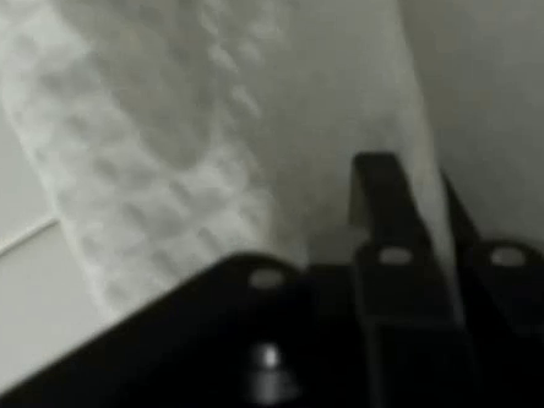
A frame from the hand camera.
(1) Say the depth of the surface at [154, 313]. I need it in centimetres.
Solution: 11.1 cm
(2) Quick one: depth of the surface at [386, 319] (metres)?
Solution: 0.107 m
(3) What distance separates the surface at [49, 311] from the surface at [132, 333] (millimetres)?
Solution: 280 mm
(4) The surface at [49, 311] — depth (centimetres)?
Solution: 37.6 cm
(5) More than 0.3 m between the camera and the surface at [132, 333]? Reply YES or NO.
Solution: NO
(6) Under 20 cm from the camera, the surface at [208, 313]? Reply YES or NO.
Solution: YES
